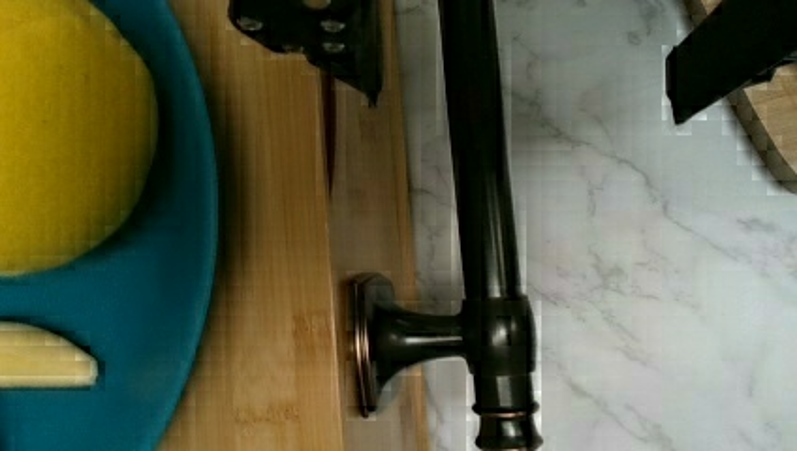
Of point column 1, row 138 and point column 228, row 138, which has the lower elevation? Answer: point column 228, row 138
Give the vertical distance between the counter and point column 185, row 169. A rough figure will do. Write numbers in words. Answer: fifteen centimetres
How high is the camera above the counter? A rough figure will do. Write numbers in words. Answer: thirty-one centimetres
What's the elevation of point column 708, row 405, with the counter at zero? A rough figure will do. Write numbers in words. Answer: zero centimetres
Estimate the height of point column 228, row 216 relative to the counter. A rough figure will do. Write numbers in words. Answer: thirteen centimetres
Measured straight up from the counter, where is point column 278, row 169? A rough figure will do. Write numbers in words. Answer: thirteen centimetres
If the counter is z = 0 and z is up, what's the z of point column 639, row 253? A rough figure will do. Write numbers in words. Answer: zero centimetres
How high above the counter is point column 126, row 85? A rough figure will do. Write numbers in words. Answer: seventeen centimetres
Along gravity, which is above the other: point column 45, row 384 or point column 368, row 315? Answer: point column 45, row 384
